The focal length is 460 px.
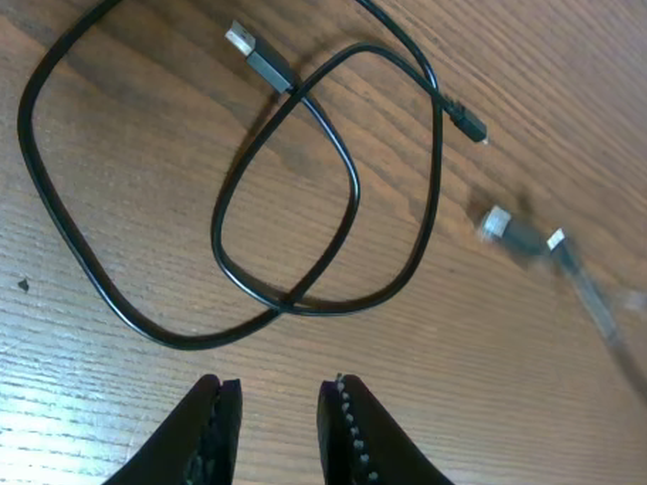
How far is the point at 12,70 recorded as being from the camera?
5.94 inches

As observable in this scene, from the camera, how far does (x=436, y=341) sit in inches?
11.21

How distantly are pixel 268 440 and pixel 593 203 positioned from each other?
275 mm

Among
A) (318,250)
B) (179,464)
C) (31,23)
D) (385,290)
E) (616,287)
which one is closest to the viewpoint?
(179,464)

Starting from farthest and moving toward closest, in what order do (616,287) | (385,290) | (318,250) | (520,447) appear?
(616,287) → (520,447) → (385,290) → (318,250)

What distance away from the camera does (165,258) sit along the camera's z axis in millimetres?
191

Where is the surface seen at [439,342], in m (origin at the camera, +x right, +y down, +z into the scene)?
(0.069, 0.060, 0.286)

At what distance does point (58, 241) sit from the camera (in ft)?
0.552

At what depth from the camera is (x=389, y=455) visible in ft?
0.212

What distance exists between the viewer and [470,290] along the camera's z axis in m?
0.291

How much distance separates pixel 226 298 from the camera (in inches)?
8.23

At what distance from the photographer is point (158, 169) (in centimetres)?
18.3

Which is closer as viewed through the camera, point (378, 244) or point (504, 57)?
point (378, 244)

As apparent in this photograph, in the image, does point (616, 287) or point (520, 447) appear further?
point (616, 287)

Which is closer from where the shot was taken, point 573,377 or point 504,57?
point 504,57

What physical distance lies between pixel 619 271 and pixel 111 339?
36.9 cm

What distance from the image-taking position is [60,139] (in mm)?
162

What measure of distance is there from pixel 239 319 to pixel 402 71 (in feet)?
0.485

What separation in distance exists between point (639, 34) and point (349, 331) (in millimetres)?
290

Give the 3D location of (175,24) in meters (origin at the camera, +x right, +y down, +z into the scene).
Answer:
(-0.059, -0.086, 0.176)

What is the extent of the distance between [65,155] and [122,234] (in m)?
0.037

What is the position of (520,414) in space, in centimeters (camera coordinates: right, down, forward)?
(14.0, 12.3, 34.3)

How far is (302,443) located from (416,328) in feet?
0.298
